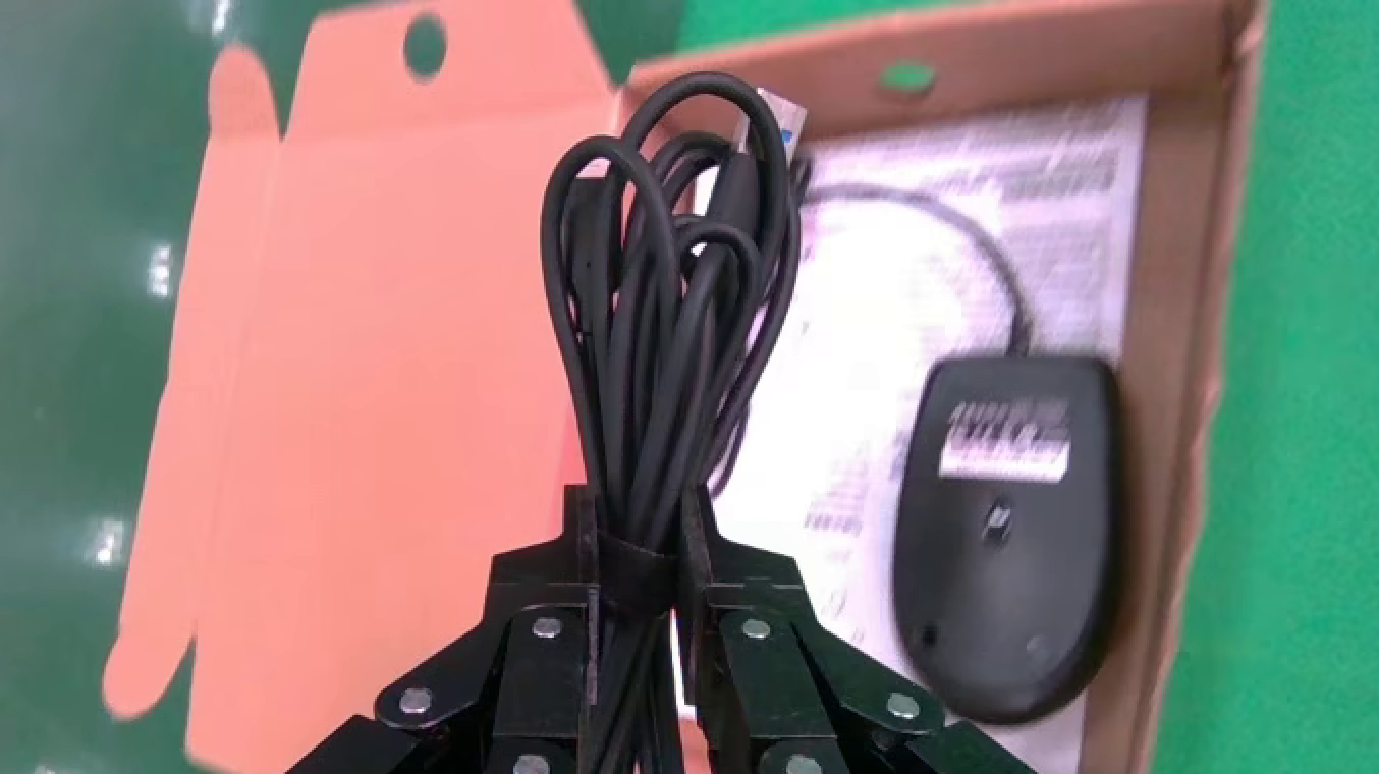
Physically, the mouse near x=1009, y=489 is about 10 centimeters in length.
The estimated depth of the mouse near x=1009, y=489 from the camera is 24 centimeters.
